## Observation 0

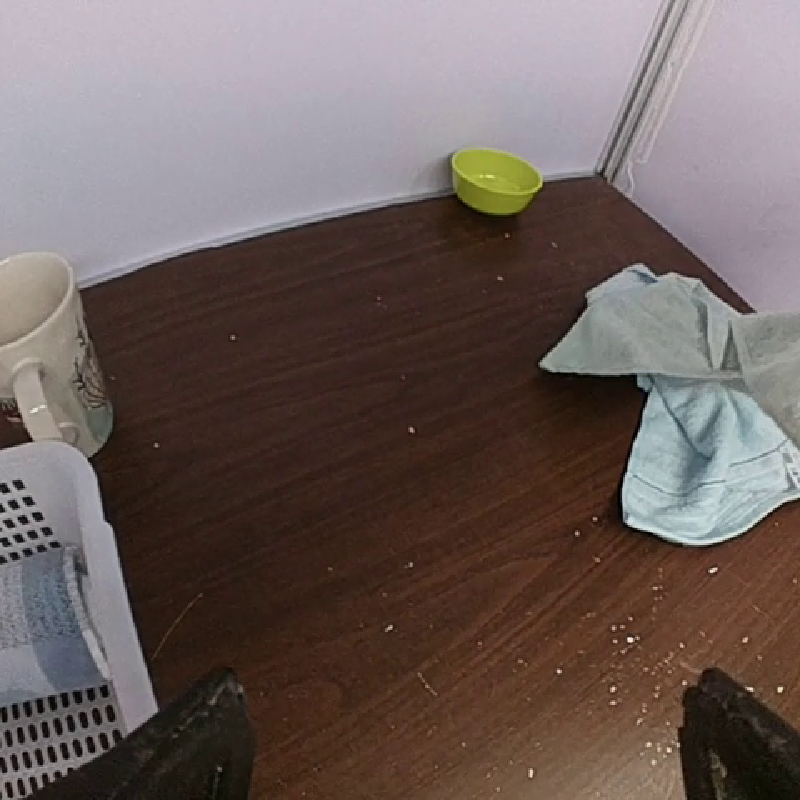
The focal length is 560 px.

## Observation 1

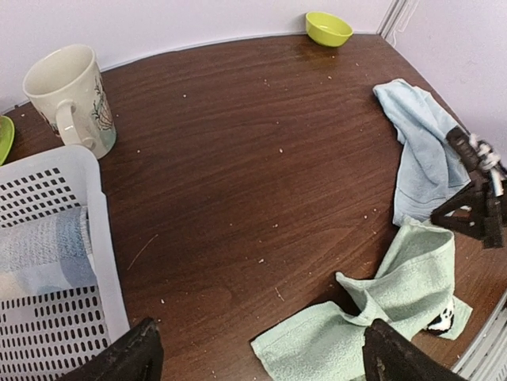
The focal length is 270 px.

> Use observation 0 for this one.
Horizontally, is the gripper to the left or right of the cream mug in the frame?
right
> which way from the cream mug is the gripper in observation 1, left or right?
right
